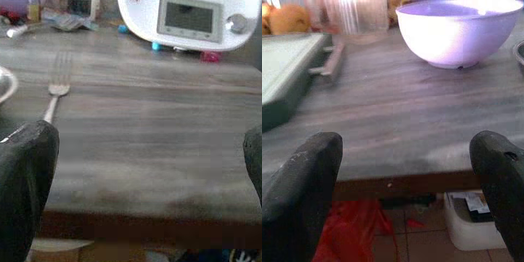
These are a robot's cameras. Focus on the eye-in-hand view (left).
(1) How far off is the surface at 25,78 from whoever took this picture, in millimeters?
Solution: Around 338 mm.
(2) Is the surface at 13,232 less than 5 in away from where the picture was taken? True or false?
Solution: True.
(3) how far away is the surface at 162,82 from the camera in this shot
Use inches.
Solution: Around 15.8 in.
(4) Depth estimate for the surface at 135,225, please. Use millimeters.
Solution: Around 202 mm.
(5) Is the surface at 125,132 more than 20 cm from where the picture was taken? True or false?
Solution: True.
